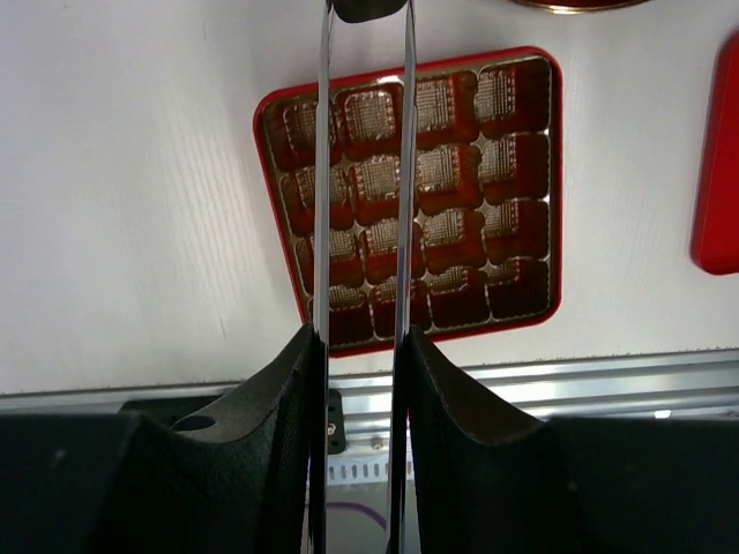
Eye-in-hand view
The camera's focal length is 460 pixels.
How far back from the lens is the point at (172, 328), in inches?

14.9 in

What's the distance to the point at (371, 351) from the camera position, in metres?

0.330 m

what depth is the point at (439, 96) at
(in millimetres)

301 mm

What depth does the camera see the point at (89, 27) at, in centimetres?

28.8 cm

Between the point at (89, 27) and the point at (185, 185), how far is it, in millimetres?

112 mm

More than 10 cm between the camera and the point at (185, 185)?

Yes

